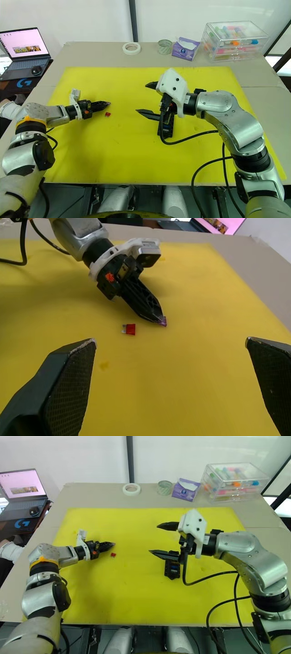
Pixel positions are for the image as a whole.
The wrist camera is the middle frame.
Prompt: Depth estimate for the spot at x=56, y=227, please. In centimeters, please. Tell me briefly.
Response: Around 30.4 cm.

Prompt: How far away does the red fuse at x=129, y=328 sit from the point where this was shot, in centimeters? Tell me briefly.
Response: Depth: 30.0 cm.

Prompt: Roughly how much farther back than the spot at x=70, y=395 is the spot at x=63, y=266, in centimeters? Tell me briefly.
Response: I'd say 29.2 cm.

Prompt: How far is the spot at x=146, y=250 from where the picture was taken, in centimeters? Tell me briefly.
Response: Its depth is about 31.9 cm.

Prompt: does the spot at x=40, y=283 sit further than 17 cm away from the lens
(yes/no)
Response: Yes

